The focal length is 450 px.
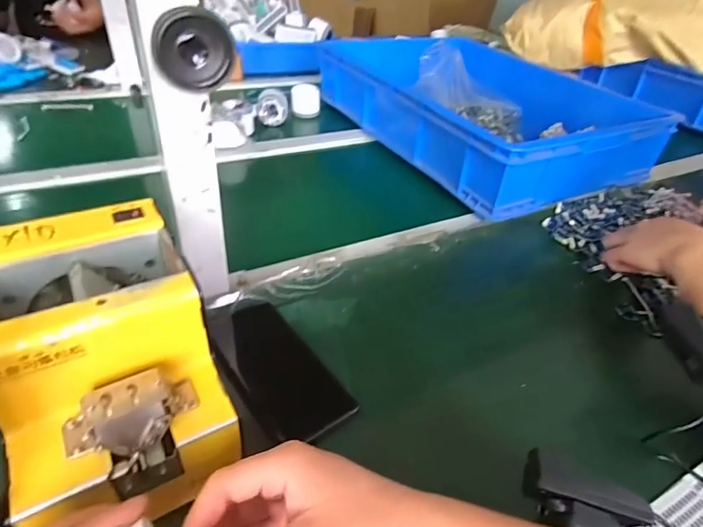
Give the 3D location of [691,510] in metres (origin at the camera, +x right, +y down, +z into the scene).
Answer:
(0.270, 0.197, 0.341)

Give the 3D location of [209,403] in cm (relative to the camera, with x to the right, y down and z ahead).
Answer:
(-9.4, 9.3, 30.2)

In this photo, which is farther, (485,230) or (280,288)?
(485,230)

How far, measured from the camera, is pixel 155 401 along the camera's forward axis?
278 millimetres

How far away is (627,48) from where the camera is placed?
3.518 ft

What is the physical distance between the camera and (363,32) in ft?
8.36

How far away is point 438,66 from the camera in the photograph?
0.90m

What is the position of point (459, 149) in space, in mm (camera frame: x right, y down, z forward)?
(162, -169, 653)

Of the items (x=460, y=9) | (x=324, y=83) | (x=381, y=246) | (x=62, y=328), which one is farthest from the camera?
(x=460, y=9)

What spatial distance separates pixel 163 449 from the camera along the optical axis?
0.28 metres

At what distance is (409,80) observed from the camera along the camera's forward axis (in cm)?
88.1

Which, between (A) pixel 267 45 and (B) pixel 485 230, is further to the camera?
(A) pixel 267 45

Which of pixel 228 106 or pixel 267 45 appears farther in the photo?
pixel 267 45

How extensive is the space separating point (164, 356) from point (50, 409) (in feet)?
0.23

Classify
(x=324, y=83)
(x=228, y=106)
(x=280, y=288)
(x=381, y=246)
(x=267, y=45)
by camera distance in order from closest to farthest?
(x=280, y=288)
(x=381, y=246)
(x=228, y=106)
(x=324, y=83)
(x=267, y=45)

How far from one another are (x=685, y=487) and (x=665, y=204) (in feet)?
1.70

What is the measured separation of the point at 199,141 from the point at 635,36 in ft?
3.77

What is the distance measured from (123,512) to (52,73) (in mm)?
1071

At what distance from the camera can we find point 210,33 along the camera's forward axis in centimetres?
31.5

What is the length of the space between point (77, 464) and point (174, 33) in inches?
10.79

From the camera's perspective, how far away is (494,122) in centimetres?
82.4

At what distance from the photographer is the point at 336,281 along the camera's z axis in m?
0.52

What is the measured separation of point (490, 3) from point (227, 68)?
2.29m
